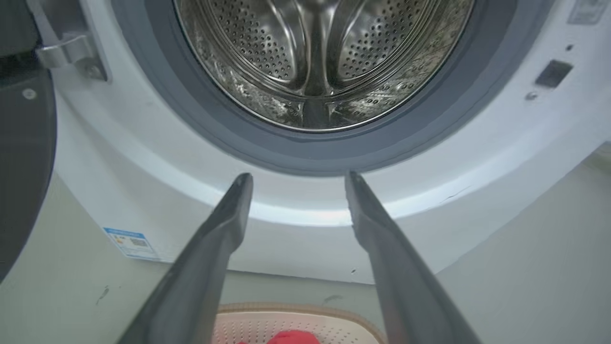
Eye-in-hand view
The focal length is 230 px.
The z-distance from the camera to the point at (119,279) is 45.2 centimeters.
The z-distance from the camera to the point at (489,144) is 24.8 centimeters.
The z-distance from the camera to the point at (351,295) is 49.4 centimeters.
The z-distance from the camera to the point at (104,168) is 27.7 centimeters.
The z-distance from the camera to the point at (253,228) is 35.2 centimeters.
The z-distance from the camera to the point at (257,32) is 53.8 centimeters.
